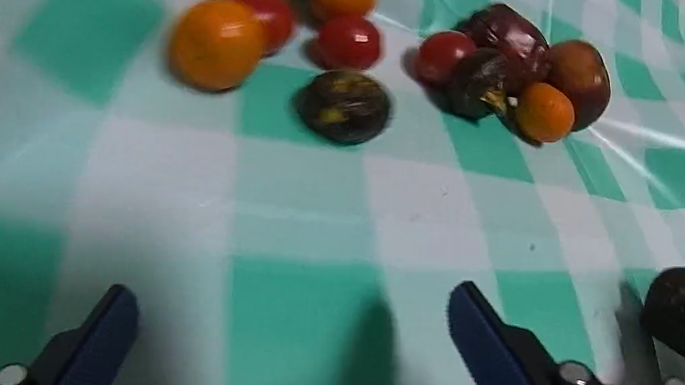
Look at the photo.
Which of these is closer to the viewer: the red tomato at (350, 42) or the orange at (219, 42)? the orange
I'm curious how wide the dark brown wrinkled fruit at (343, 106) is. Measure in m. around 0.037 m
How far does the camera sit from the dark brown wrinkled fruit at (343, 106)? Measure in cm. around 17.6 cm
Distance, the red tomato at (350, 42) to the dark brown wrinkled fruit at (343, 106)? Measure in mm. around 51 mm
